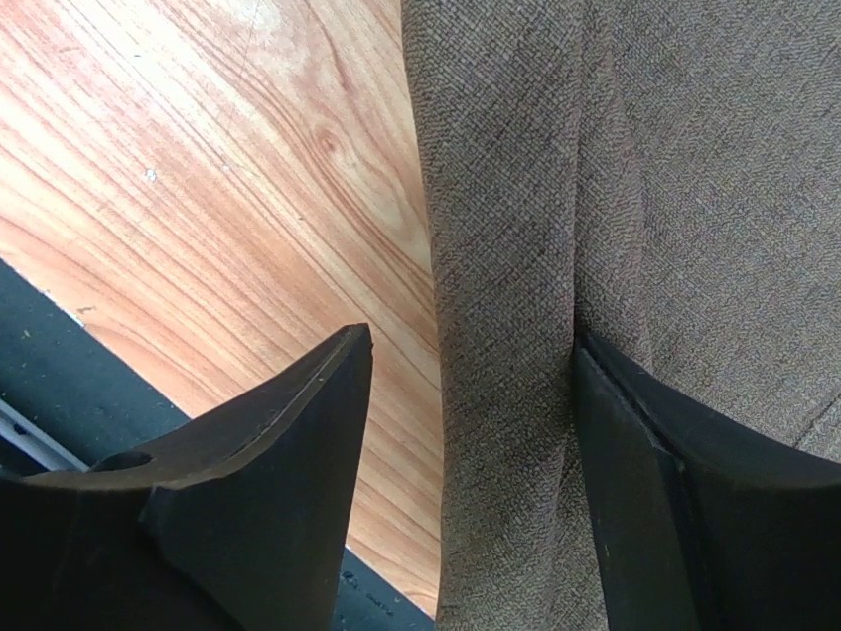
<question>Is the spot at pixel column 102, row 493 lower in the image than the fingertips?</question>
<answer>Yes</answer>
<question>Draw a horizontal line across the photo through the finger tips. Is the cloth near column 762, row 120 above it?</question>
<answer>Yes</answer>
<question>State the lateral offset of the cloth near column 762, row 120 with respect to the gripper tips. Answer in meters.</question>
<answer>0.080 meters to the right</answer>
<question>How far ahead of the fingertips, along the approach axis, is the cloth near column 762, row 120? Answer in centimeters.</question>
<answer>Roughly 6.2 centimeters</answer>
